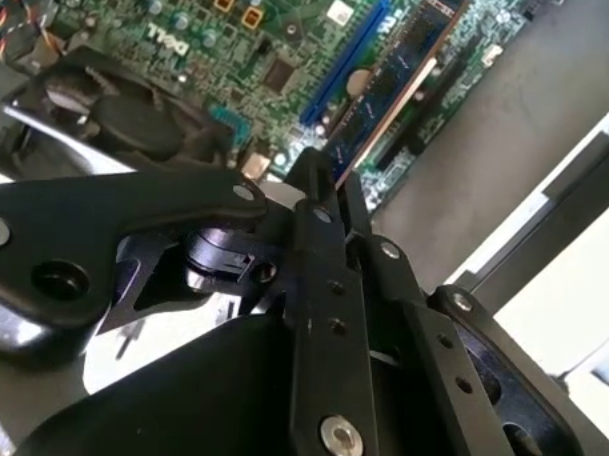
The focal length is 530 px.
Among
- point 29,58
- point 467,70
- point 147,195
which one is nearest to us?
point 147,195

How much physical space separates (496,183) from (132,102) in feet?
0.631

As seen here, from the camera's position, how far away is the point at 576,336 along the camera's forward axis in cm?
48.5

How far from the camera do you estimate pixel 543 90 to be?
0.278 m

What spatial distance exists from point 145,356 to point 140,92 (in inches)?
10.73

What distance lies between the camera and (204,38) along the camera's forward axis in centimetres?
31.0

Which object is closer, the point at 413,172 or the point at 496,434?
the point at 496,434

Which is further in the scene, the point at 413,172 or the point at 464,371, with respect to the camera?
the point at 413,172

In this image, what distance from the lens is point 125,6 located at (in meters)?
0.307

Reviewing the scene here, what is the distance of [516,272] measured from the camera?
22.3 centimetres

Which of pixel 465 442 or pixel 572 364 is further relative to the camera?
pixel 572 364

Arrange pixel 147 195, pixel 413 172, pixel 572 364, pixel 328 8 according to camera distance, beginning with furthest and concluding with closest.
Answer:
1. pixel 572 364
2. pixel 413 172
3. pixel 328 8
4. pixel 147 195

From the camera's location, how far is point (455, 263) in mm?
280

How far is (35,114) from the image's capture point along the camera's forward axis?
0.200 meters

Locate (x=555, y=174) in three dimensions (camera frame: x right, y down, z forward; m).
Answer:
(0.099, -0.021, 0.206)

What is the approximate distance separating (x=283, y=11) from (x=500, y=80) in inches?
5.50

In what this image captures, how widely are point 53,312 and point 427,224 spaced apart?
0.278 m

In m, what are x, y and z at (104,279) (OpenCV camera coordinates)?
(-0.028, 0.007, 0.074)

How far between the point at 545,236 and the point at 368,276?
13.0cm

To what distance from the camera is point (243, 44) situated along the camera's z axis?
32.0 centimetres

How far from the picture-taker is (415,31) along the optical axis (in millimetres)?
149

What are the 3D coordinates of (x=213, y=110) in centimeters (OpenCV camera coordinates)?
(-6.0, -7.8, 34.4)

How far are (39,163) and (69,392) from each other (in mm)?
170
